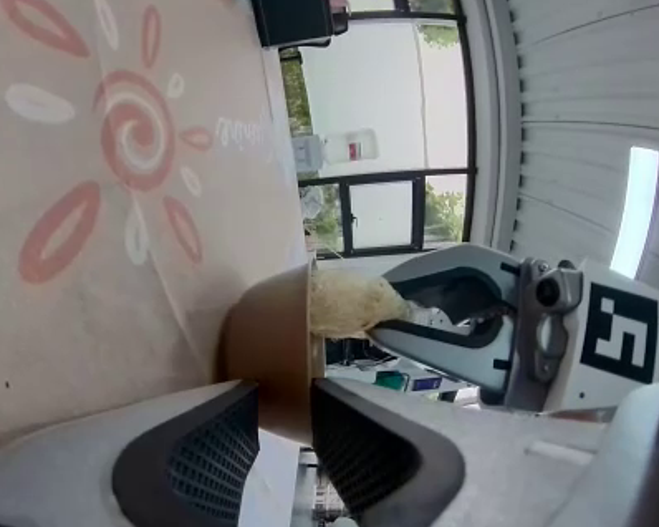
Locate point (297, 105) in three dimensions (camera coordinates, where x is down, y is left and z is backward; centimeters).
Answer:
(-171.2, 30.1, -241.9)

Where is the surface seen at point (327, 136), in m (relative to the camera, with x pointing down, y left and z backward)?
(-1.139, -0.003, -2.120)

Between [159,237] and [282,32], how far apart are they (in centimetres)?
33.8

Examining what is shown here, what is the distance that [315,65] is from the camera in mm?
2245

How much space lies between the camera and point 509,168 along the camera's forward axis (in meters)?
2.369

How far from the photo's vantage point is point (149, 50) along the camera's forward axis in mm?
65

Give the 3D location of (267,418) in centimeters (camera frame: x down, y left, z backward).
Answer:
(7.4, 2.7, -10.5)

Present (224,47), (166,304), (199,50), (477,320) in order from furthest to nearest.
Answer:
(477,320)
(224,47)
(199,50)
(166,304)

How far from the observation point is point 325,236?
3058 mm

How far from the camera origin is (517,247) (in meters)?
2.635

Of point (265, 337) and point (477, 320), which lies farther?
point (477, 320)

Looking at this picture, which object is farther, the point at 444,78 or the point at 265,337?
the point at 444,78

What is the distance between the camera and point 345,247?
10.251 ft

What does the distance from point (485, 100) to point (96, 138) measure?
3.282m

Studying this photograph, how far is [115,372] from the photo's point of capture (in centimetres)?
5.3

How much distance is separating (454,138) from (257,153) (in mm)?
3160

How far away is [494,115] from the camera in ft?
7.357

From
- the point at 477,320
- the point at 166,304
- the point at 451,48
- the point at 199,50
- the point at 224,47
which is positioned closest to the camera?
the point at 166,304

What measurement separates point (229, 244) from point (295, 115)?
2.832 meters

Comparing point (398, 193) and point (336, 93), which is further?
point (398, 193)

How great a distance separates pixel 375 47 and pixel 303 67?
80.2 cm

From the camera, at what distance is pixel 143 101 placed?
0.217 ft

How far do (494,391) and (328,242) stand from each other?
2971mm
